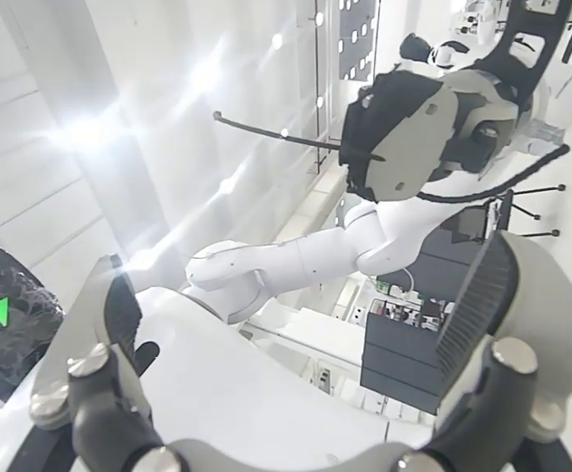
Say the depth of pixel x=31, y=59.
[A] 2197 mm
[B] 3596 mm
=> [B] 3596 mm
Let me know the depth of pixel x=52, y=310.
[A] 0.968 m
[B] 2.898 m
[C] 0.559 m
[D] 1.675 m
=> [C] 0.559 m
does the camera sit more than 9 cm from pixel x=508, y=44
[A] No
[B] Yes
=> [B] Yes
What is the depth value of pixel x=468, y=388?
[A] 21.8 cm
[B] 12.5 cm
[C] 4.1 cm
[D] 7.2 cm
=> [D] 7.2 cm
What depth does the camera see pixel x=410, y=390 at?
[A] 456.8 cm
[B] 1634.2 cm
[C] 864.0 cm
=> [A] 456.8 cm
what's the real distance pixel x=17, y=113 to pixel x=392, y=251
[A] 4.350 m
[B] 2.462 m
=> [A] 4.350 m
